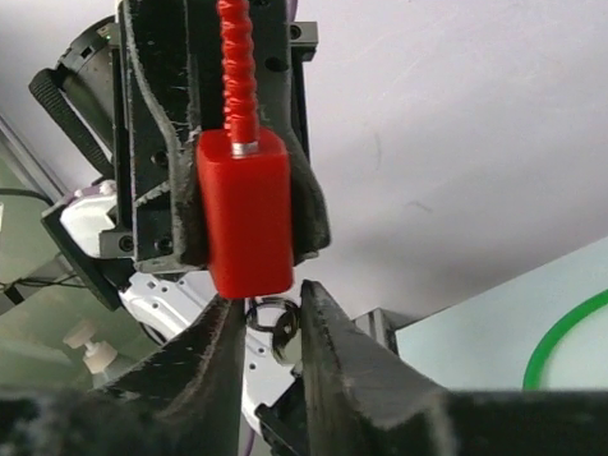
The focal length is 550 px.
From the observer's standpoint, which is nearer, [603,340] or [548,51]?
[603,340]

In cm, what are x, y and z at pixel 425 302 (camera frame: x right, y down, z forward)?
(17.3, 10.6, 79.8)

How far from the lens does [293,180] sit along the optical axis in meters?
0.119

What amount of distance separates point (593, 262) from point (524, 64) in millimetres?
244

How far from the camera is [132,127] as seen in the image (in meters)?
0.186

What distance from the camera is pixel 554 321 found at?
1.967 feet

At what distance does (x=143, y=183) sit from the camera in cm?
18.3

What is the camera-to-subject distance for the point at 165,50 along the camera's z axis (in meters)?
0.173

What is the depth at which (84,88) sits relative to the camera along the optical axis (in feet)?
0.837

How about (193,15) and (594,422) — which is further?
(193,15)

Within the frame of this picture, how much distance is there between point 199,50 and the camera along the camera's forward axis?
17.4cm

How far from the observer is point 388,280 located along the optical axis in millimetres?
787

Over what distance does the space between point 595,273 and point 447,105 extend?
0.257 m

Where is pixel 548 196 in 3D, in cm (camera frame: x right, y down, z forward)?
(31.4, -4.1, 72.2)

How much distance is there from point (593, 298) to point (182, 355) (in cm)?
59.8

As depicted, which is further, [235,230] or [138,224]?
[138,224]

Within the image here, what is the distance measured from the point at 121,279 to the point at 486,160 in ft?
1.527

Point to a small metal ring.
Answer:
[281, 331]
